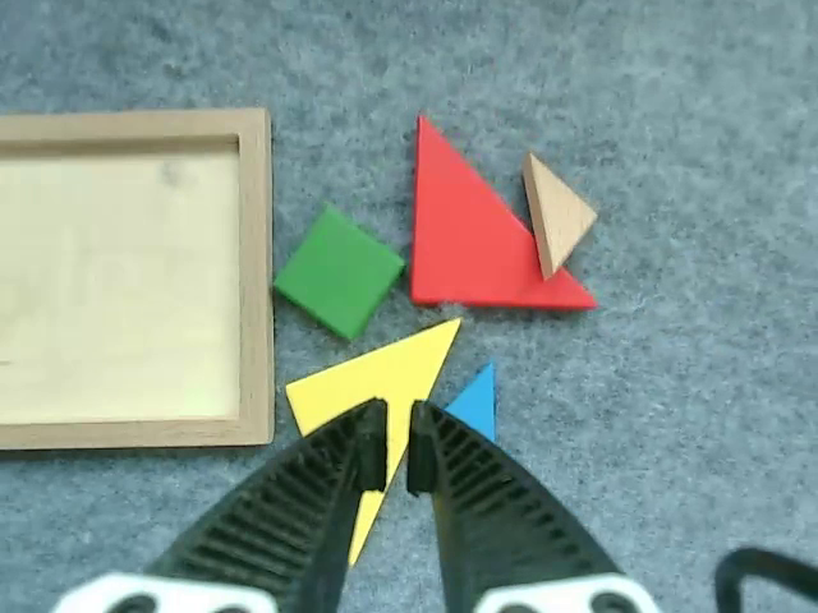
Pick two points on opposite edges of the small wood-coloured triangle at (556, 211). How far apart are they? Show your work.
True span ~ 2.1 cm
Edge pixels: (530, 217), (588, 205)
Span in the image = sqrt((588 - 530)**2 + (217 - 205)**2) = 59 px
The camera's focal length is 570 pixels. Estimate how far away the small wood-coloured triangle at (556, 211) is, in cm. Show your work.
Distance from the camera = focal length * true span / span in the image = 570 * 2.1 / 59 = 20.3 cm
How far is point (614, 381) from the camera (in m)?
0.212
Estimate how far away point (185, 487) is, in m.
0.212
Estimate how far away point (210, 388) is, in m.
0.210
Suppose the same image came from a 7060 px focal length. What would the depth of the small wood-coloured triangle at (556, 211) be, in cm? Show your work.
Distance from the camera = focal length * true span / span in the image = 7060 * 2.1 / 59 = 251.3 cm
